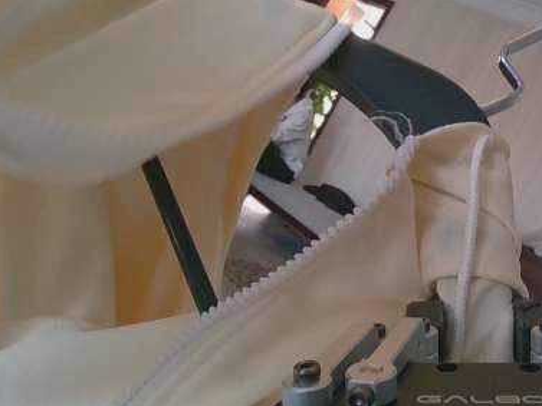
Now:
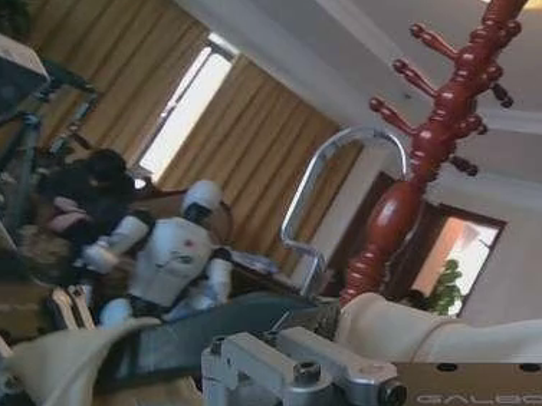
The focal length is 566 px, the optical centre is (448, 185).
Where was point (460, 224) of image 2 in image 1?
[345, 1]
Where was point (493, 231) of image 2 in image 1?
[379, 11]
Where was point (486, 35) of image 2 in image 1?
out of view
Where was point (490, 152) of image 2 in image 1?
out of view
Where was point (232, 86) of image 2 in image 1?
out of view
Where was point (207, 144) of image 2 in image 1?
out of view
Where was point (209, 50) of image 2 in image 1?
out of view
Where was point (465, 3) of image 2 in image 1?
out of view
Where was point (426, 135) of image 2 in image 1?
out of view
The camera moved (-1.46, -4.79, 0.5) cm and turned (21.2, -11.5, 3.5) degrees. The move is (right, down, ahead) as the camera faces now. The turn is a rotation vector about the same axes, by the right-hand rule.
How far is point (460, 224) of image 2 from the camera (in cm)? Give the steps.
Same point in image 1: (345, 1)
Lens distortion: small
Without the rotation = (345, 1) rotated by (-21.2, 11.5, -3.5) degrees = (459, 221)
Parallax in y = 221 - 224 = -3 px, too small to triangulate
Depth ≈ 554.8 cm
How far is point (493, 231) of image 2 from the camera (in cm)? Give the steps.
Same point in image 1: (379, 11)
Lens distortion: small
Without the rotation = (379, 11) rotated by (-21.2, 11.5, -3.5) degrees = (491, 227)
Parallax in y = 227 - 231 = -4 px, too small to triangulate
Depth ≈ 517.7 cm
